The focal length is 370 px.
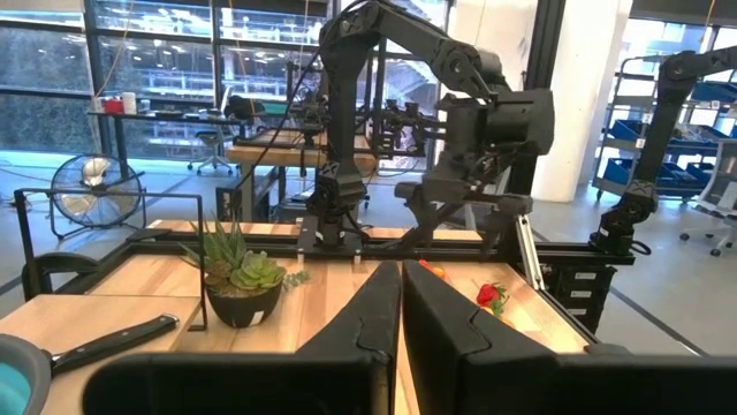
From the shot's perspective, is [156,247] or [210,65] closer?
[156,247]

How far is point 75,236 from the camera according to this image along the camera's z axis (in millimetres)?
2648

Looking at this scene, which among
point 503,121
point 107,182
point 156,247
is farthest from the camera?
point 107,182

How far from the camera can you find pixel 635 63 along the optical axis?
3708 mm

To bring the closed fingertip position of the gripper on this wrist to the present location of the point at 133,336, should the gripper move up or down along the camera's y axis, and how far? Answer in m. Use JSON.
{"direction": "down", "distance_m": 0.109}

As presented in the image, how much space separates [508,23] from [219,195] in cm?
314.0

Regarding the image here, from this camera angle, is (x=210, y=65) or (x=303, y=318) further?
(x=210, y=65)

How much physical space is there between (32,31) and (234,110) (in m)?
2.159

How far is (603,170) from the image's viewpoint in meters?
3.940

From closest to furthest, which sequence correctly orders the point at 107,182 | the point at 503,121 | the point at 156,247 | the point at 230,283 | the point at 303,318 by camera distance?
1. the point at 503,121
2. the point at 230,283
3. the point at 303,318
4. the point at 156,247
5. the point at 107,182

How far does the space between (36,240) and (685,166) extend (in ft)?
18.759

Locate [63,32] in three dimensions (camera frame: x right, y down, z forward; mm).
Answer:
(-3000, -1742, 3609)

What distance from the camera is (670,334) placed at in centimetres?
197.4

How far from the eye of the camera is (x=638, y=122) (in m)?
3.672

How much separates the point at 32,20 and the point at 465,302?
512.6 cm

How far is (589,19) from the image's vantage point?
3.424 meters

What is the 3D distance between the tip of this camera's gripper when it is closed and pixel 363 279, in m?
0.555

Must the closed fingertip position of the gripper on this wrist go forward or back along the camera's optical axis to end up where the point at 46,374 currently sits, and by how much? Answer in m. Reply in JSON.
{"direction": "forward", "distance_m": 0.124}

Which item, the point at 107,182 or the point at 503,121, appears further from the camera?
the point at 107,182

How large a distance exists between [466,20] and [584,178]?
206.3 cm

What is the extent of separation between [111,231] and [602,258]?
3.153 metres

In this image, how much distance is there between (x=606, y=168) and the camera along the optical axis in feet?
12.788

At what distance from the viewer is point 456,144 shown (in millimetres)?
482

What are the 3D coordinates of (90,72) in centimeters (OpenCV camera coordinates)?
(-280.8, -139.2, 369.3)

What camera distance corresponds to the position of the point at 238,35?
11.908 ft

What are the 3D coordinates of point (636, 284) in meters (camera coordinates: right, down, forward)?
(1.810, 0.497, 2.517)

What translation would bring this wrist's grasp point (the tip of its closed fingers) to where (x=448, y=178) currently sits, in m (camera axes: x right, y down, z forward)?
(0.087, -0.060, 0.357)
